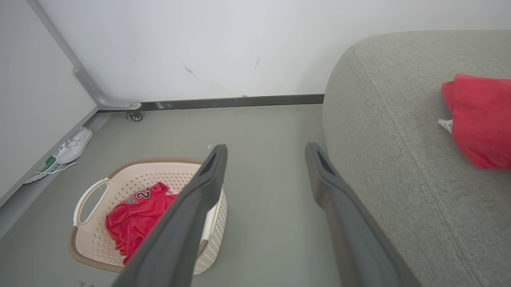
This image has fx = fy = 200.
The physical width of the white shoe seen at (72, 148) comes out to 6.9 cm.
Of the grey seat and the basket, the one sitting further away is the basket.
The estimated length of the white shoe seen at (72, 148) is 16.4 cm.
